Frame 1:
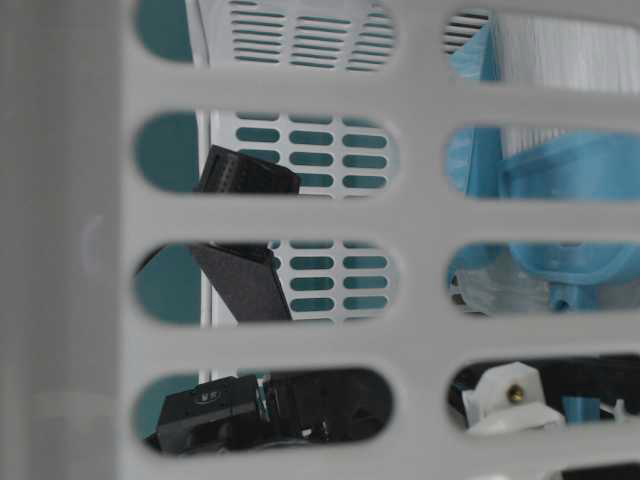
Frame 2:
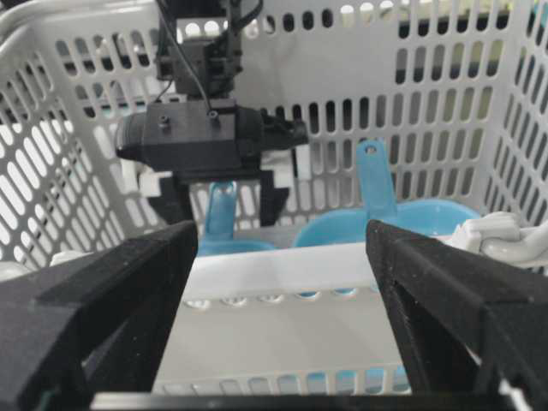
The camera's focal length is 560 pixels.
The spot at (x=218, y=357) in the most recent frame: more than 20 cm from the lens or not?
Yes

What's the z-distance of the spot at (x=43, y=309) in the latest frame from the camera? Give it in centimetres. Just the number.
8.5

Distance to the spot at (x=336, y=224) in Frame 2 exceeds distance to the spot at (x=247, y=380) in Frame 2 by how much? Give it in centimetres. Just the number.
11.0

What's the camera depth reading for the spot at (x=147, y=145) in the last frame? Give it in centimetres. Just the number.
31.0

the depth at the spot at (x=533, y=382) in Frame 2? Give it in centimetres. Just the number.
7.8

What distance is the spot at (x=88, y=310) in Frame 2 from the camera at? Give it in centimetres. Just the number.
9.1

